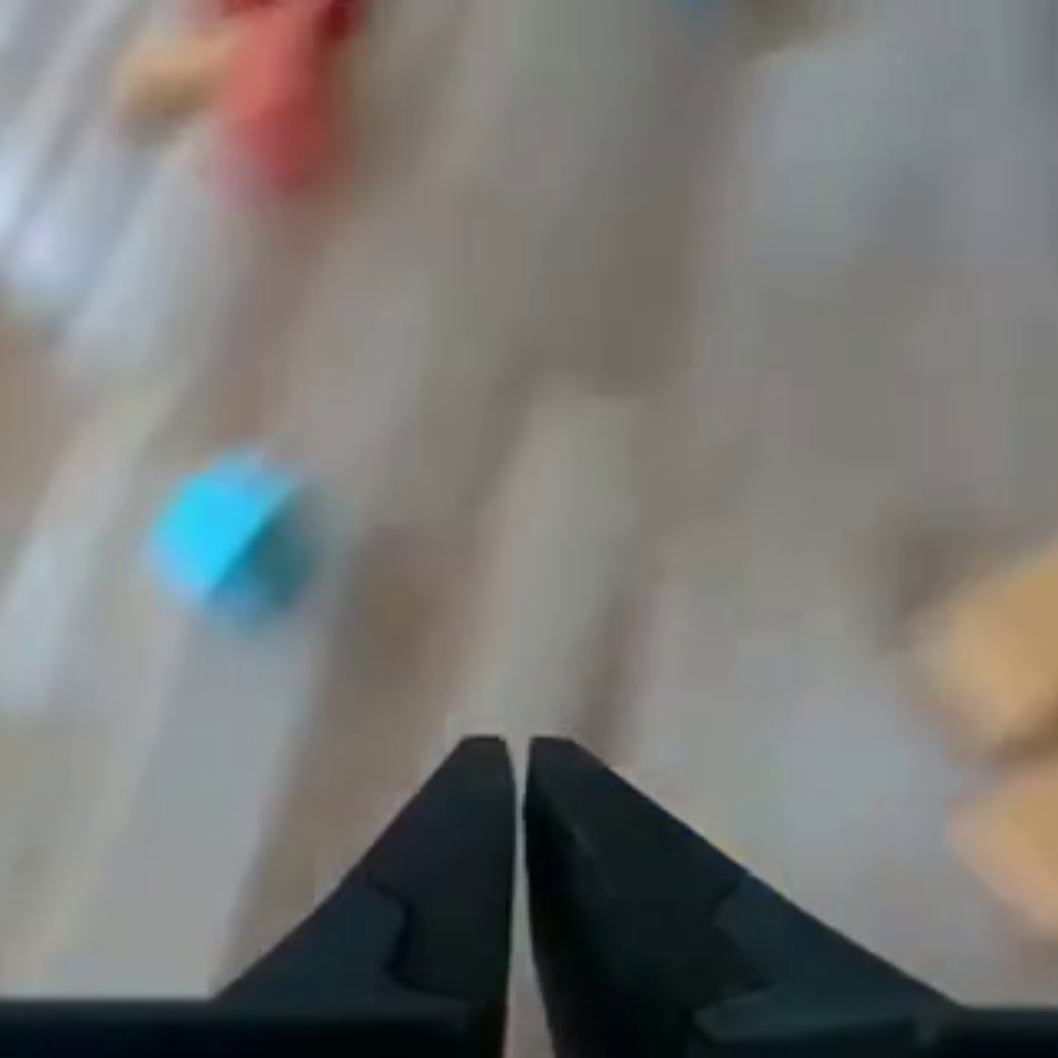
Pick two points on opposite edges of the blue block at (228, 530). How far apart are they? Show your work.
True span ≈ 4.3 cm
Edges: (177, 496), (303, 580)
Apparent span = sqrt((303 - 177)^2 + (580 - 496)^2) = 151 px
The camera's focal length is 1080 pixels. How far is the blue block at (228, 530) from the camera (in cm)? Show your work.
Distance = focal length * true span / apparent span = 1080 * 4.3 / 151 = 30.8 cm
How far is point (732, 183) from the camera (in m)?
0.336
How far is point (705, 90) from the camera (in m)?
0.358
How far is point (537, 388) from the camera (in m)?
0.322
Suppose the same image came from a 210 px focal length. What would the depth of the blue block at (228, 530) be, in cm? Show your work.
Distance = focal length * true span / apparent span = 210 * 4.3 / 151 = 6.0 cm
